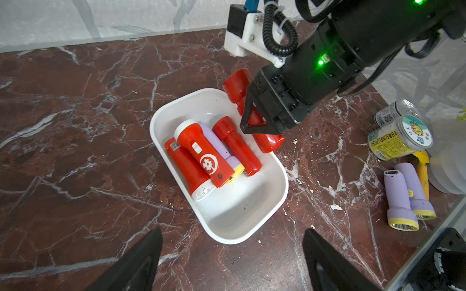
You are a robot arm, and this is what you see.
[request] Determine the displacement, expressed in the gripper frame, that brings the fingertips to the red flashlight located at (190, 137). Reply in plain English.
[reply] Measured from the fingertips in the gripper frame, the red flashlight located at (190, 137) lies 6.9 cm left, 2.6 cm down and 18.5 cm forward.
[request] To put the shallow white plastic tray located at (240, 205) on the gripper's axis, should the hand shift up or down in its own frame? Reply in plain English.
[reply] For pointing at the shallow white plastic tray located at (240, 205), the required vertical shift in the tool frame is down.
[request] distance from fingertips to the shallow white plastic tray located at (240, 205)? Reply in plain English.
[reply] It's 22.6 cm.
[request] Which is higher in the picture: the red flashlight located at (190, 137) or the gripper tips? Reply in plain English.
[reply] The red flashlight located at (190, 137) is higher in the picture.
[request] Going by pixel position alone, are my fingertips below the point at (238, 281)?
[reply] No.
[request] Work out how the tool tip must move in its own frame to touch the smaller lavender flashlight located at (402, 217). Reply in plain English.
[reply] The hand-frame displacement from the fingertips to the smaller lavender flashlight located at (402, 217) is 35.1 cm right, 19.0 cm down and 17.3 cm forward.
